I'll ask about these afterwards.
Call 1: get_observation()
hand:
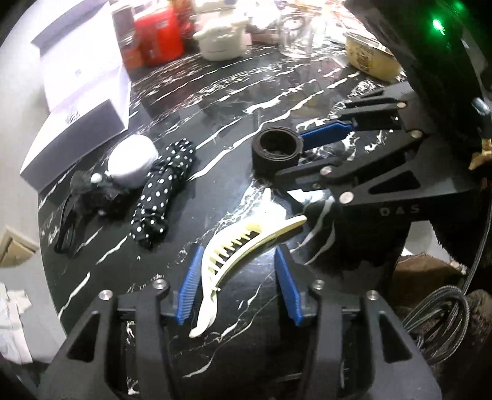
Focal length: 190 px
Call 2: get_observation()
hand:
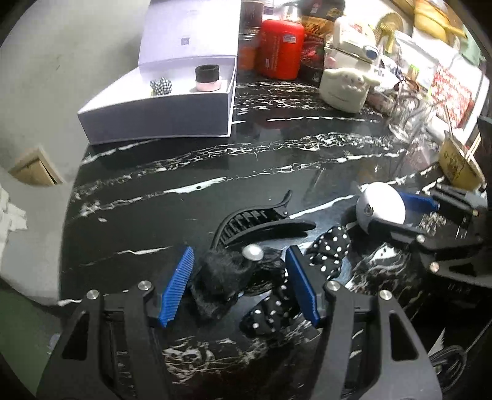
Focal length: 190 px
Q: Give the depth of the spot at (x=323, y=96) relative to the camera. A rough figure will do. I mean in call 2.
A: It's roughly 0.30 m from the lens.
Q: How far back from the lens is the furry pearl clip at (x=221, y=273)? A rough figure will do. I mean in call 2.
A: 0.10 m from the camera.
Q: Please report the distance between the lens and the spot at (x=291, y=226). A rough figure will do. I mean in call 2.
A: It's 0.14 m away.
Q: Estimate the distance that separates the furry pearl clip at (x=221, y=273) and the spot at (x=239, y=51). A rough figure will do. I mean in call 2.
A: That's roughly 0.45 m.
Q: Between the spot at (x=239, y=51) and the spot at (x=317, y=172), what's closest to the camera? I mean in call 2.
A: The spot at (x=317, y=172) is closest.
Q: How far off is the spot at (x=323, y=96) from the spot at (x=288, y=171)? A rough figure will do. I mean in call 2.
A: My estimate is 0.23 m.
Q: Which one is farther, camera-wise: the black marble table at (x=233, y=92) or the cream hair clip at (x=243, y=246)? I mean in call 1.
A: I think the black marble table.
